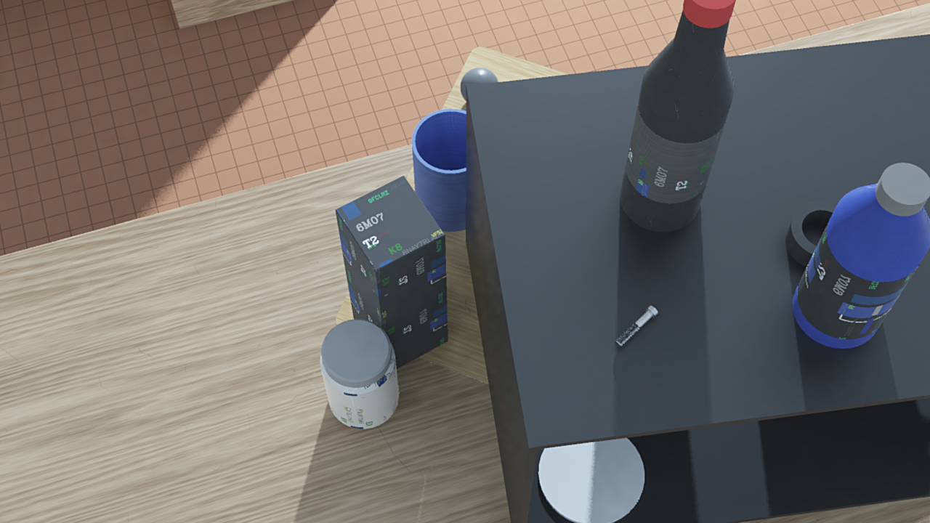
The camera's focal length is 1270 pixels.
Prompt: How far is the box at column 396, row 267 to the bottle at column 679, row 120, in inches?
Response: Roughly 11.0 inches

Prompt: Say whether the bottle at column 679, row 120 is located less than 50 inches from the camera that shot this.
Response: Yes

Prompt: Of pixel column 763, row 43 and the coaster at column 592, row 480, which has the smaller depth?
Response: The coaster at column 592, row 480

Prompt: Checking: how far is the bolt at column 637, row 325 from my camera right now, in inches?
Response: Roughly 35.1 inches

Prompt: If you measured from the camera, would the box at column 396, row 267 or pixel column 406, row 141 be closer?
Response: The box at column 396, row 267

